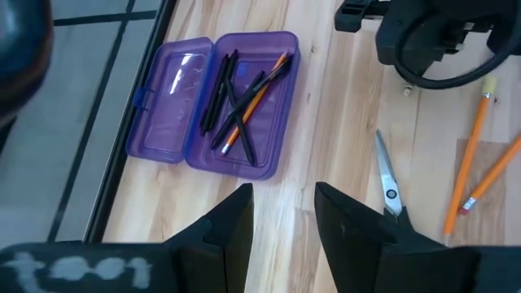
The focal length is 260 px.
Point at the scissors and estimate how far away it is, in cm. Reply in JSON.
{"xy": [395, 211], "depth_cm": 29.9}
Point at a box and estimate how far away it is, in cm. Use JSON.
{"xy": [165, 141], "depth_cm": 44.3}
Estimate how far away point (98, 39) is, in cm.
202.2
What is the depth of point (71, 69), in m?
2.04
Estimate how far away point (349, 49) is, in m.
0.37
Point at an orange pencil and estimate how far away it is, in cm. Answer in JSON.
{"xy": [489, 86], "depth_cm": 30.0}
